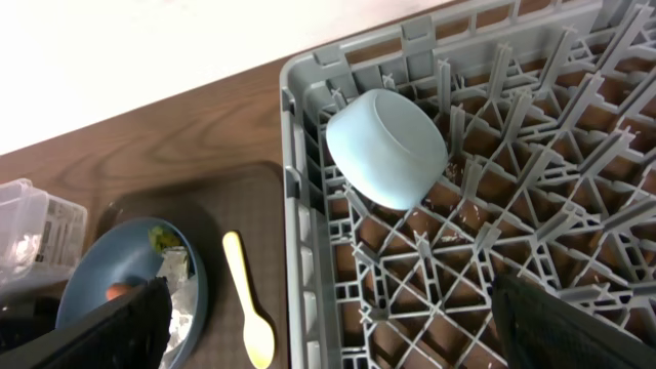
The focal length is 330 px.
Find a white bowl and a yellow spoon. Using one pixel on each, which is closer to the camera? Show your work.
White bowl: at (383, 137), depth: about 28.5 cm
Yellow spoon: at (258, 332), depth: about 35.5 cm
Comparison: 28.5 < 35.5
Closer to the camera: white bowl
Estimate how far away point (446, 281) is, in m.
0.317
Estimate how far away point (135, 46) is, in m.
0.460
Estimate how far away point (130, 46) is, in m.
0.459
